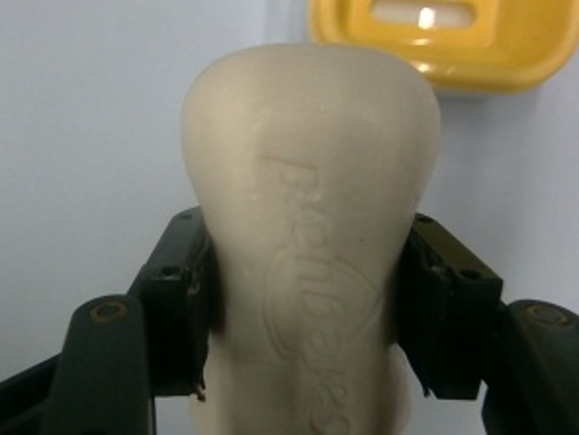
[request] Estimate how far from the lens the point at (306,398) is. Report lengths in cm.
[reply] 7.3
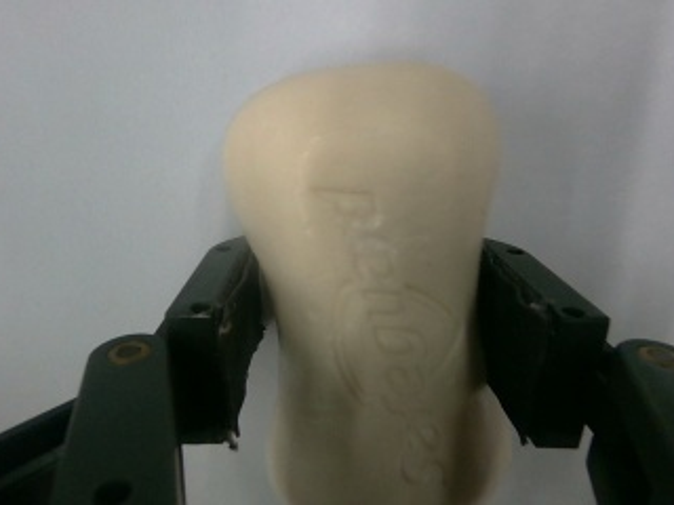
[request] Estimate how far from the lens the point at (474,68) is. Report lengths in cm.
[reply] 10.3
